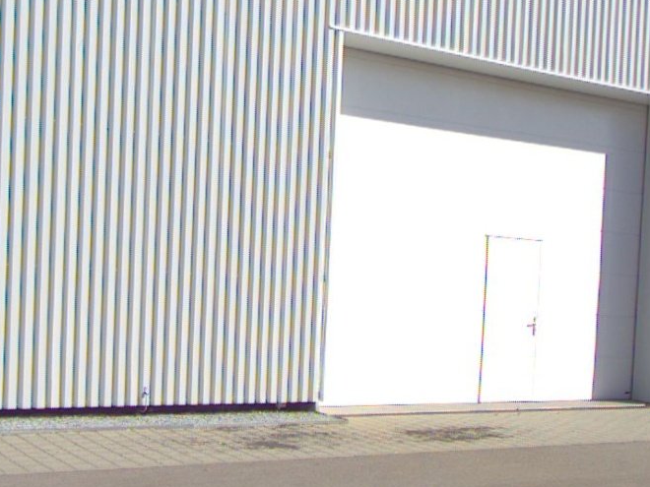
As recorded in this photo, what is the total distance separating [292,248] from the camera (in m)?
11.4

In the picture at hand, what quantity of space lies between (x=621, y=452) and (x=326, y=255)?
4.22 metres

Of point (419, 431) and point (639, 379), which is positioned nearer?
point (419, 431)

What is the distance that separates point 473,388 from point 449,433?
3.69 m

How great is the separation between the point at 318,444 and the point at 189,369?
2097 mm

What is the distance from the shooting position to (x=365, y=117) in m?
12.9

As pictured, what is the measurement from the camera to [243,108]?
11.0 meters

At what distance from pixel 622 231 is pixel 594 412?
3880 mm

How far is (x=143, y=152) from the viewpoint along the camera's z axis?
1020 cm

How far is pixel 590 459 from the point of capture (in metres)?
9.44

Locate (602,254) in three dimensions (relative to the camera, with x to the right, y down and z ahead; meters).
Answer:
(4.15, 0.20, 15.62)

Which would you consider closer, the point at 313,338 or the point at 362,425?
the point at 362,425

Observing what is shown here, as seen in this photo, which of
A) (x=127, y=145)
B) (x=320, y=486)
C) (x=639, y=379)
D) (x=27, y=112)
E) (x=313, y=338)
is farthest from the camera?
(x=639, y=379)

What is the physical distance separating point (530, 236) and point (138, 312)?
6672mm

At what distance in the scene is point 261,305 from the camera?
11.1 metres

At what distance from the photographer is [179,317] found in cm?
1044

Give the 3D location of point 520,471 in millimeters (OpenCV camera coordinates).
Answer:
(1676, 1923, 8691)

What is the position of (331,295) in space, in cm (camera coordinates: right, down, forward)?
(5, 64, 1251)

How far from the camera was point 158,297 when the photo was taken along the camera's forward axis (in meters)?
10.3

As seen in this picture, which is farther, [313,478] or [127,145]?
[127,145]

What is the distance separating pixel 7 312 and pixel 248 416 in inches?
110

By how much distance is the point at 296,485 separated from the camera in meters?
7.38

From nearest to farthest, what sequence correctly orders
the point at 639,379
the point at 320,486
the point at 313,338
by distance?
the point at 320,486
the point at 313,338
the point at 639,379
